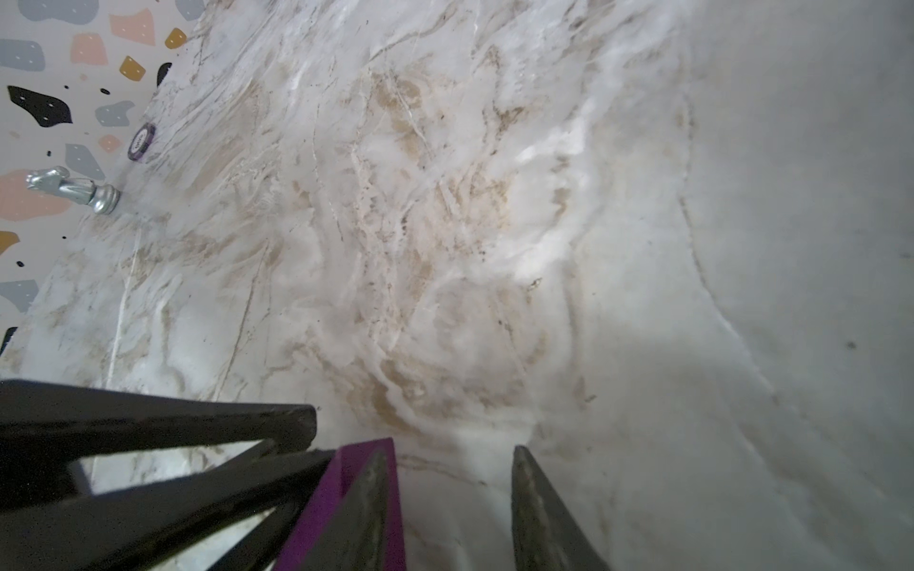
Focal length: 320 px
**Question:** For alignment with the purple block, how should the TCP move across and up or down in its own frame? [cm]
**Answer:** Correction is 3.1 cm to the left and 0.0 cm up.

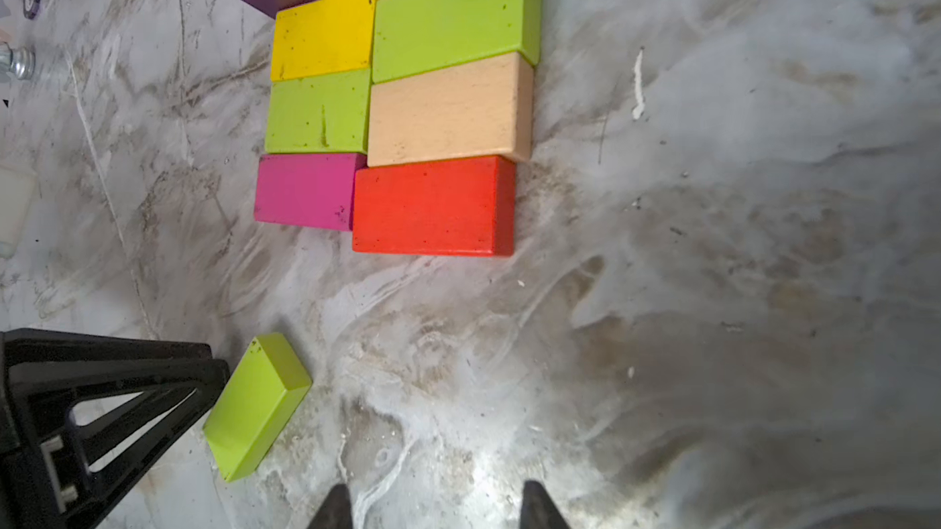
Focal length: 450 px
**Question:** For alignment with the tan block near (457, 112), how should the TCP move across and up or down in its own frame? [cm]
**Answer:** Correction is 0.5 cm to the right and 6.0 cm up.

